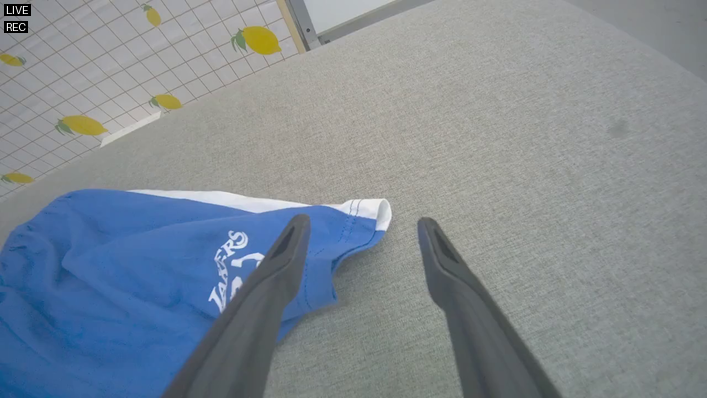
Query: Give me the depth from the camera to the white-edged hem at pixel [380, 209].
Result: 17 cm.
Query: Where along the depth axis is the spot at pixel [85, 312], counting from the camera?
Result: 17 cm.
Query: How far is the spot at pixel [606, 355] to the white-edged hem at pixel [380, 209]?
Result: 14 cm.
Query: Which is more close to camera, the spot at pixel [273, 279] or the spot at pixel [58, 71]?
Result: The spot at pixel [273, 279].
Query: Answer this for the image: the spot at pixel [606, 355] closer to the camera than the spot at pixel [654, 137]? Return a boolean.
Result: True
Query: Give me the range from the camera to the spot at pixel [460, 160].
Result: 20 cm.
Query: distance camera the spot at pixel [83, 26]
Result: 60 cm.
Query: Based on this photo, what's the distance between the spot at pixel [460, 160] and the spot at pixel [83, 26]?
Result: 90 cm.
